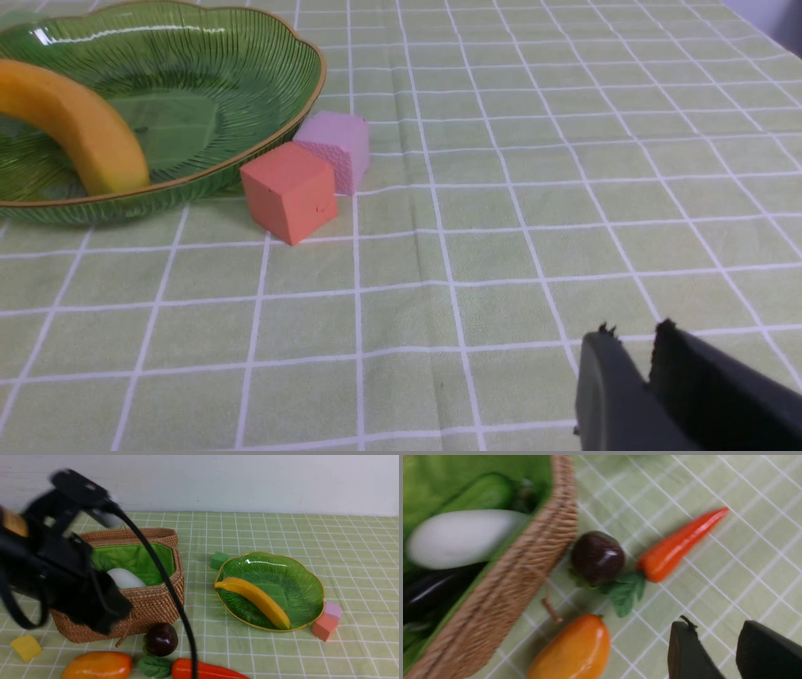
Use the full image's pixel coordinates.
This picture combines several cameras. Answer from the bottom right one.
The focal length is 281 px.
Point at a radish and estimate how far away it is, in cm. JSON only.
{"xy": [458, 537], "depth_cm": 25.6}
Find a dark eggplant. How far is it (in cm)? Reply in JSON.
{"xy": [431, 592], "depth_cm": 29.2}
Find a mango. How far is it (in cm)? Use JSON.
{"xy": [574, 651], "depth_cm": 28.7}
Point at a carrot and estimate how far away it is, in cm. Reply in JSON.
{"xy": [677, 545], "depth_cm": 34.5}
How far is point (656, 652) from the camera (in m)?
0.346
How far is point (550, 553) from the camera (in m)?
0.290
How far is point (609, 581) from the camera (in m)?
0.331
